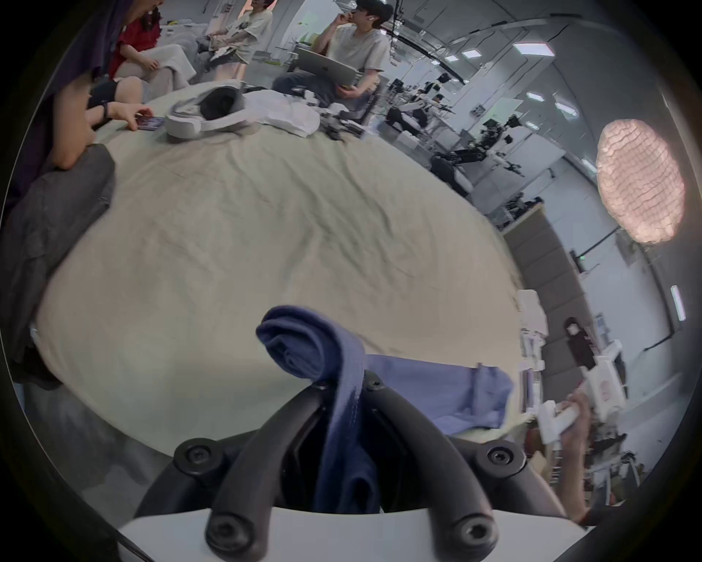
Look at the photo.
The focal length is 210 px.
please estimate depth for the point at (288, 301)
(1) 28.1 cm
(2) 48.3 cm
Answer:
(1) 28.1 cm
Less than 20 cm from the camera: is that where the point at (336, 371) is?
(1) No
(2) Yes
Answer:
(2) Yes
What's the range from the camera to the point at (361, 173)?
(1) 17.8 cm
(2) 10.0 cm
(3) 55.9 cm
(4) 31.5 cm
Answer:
(3) 55.9 cm
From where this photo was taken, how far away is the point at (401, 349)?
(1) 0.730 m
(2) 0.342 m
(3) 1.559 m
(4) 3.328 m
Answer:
(2) 0.342 m
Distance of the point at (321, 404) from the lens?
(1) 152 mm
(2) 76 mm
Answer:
(2) 76 mm
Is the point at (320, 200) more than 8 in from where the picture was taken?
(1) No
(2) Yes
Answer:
(2) Yes
